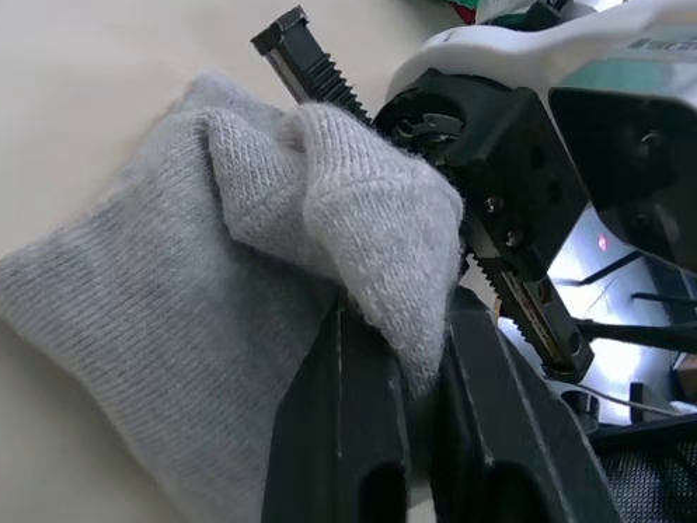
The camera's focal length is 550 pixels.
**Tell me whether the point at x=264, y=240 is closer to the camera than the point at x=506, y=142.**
Yes.

